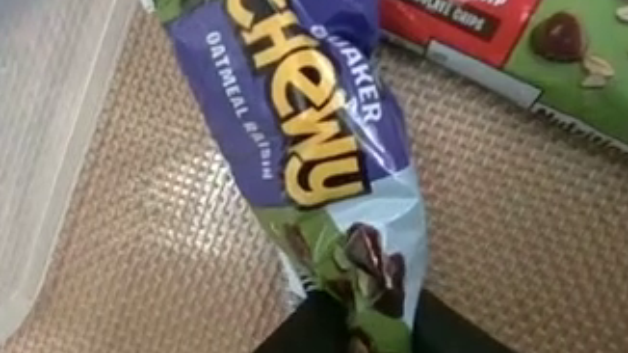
Quick one: depth of the red bar at pixel (573, 16)? (Unit: inches) Don't use digits. Four inches.
Work out how far the spot at (465, 47) is from the camera's viewpoint. (Unit: inches) Don't use digits. Four inches.
Under 10 inches from the camera, the mat at pixel (158, 303)? Return a boolean. True
How far is the spot at (517, 271) from me, looking through this camera? (Unit: inches) Don't use digits. Four inches.
Is the spot at (79, 245) more distant from the camera than 7 inches? Return a boolean. False
